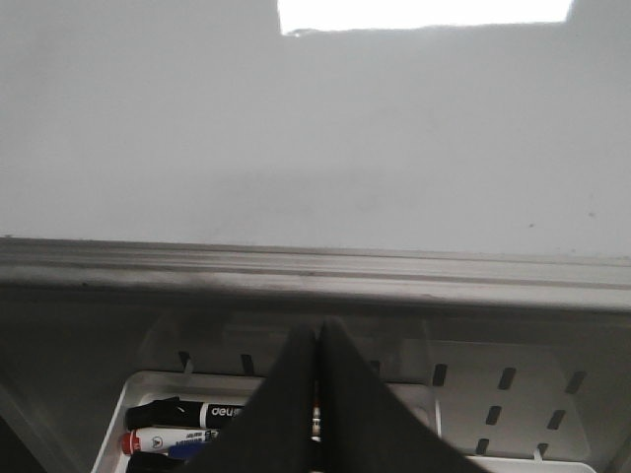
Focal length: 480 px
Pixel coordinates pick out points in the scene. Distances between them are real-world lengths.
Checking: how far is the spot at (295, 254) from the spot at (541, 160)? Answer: It's about 4.4 in.
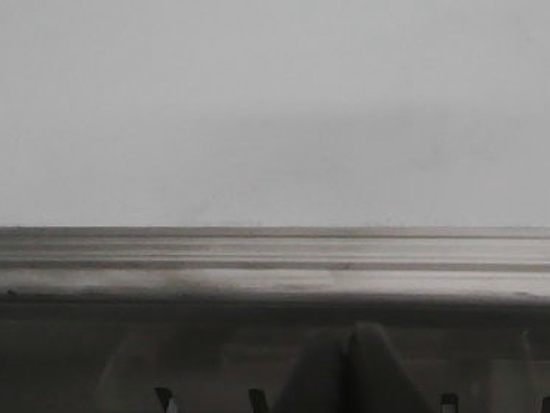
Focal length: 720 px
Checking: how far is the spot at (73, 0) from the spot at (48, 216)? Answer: It's about 2.6 in.
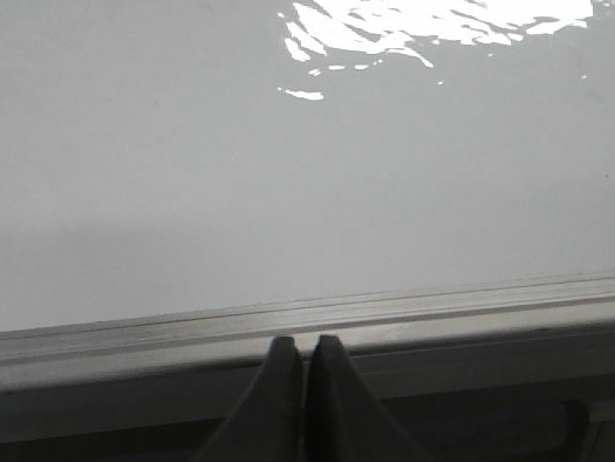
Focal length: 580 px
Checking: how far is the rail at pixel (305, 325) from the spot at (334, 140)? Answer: It's about 2.5 in.
